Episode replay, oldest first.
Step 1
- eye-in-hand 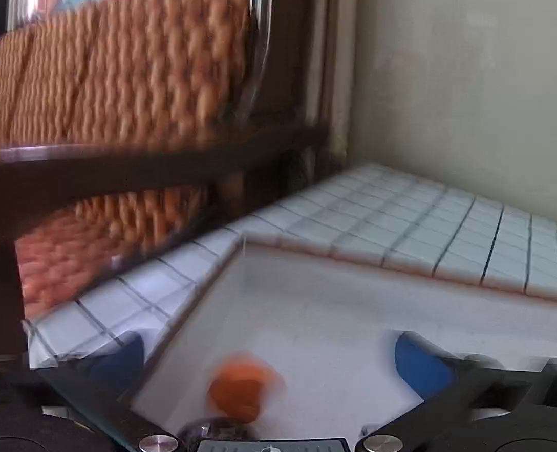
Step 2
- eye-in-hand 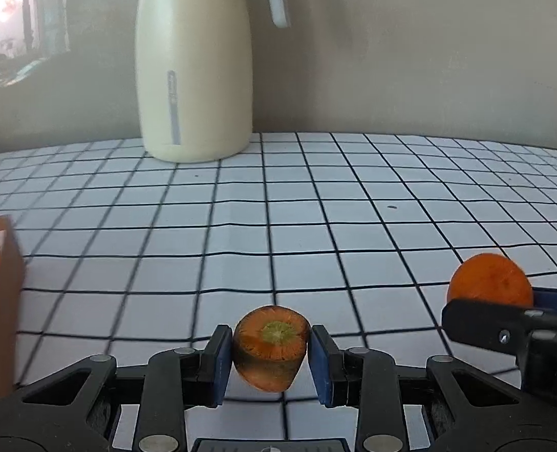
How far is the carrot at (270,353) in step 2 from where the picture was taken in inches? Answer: 5.2
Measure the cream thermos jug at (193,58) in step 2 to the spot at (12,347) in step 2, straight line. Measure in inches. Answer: 12.1
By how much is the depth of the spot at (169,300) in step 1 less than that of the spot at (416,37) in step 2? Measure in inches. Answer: 8.3
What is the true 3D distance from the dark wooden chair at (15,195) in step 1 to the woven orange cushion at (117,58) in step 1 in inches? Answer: 22.2
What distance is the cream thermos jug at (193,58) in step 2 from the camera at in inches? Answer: 13.9
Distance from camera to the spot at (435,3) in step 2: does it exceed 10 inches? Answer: Yes.
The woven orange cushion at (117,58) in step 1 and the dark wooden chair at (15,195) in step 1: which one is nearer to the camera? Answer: dark wooden chair
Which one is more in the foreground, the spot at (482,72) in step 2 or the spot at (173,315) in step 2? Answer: spot at (173,315) in step 2
